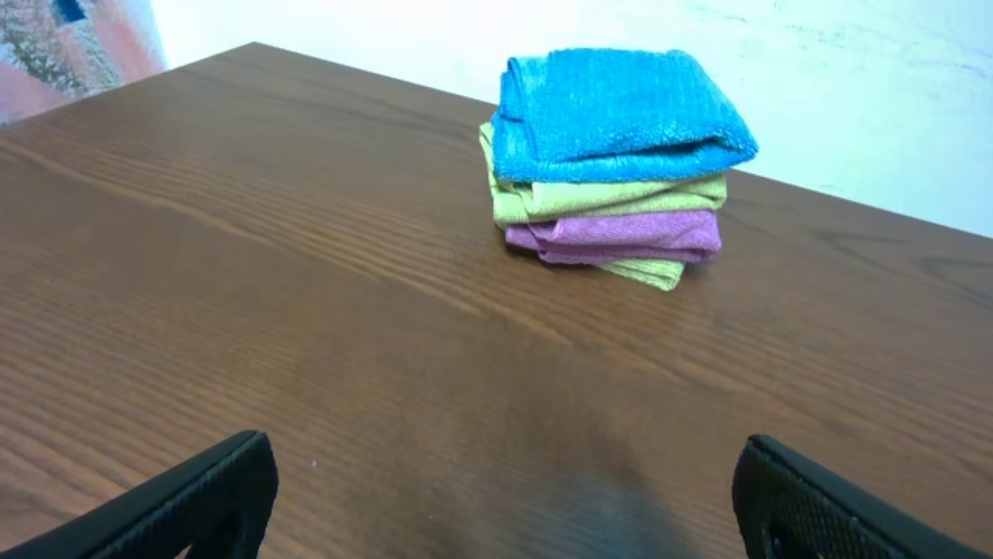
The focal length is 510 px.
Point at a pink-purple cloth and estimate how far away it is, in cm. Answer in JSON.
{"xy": [674, 235], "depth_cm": 34.6}
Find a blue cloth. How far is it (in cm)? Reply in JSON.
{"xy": [612, 115], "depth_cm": 32.3}
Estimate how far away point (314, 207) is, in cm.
40.7
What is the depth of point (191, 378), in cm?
27.3
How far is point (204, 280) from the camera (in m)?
0.330
